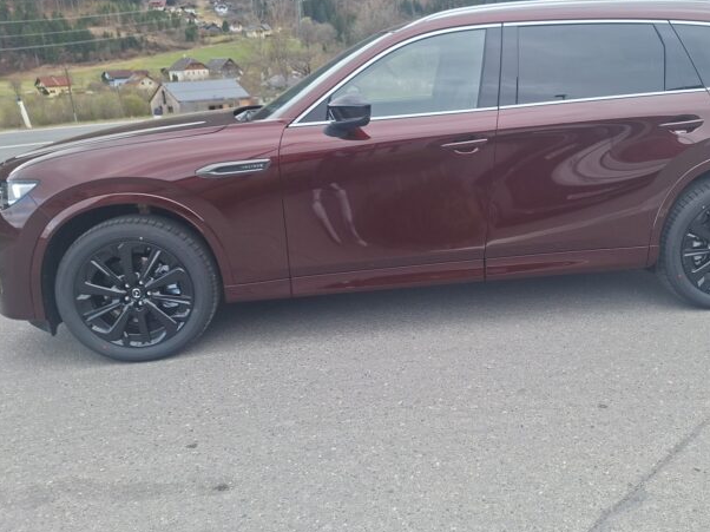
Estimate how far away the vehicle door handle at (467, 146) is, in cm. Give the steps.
Edge pixels: (440, 148), (488, 142)
Actual span ≈ 23.7 cm
Span in pixels = √((488 − 440)² + (148 − 142)²) = 48 px
Focal length ≈ 630 px
Distance from the camera = focal length × actual span / span in pixels = 630 × 23.7 / 48 = 311.1 cm
